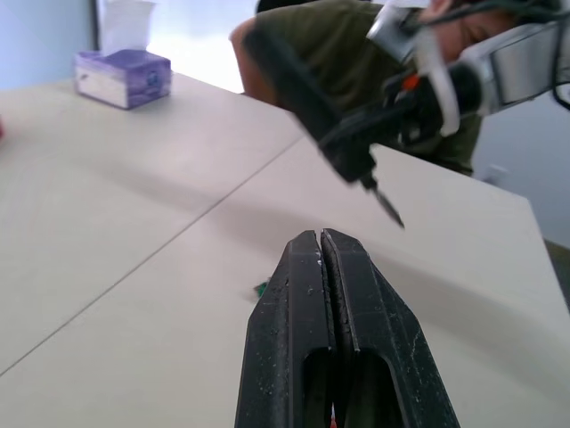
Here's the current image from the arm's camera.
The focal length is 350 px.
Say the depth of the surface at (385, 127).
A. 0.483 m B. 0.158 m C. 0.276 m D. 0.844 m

C.

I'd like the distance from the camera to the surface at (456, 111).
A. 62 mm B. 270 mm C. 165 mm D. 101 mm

B.

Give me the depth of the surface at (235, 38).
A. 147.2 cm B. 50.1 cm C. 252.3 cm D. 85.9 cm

D.

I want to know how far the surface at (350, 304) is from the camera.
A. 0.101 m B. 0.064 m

B.

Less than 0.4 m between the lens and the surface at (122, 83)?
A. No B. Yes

A.

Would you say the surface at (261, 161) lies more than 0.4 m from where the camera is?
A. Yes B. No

A.

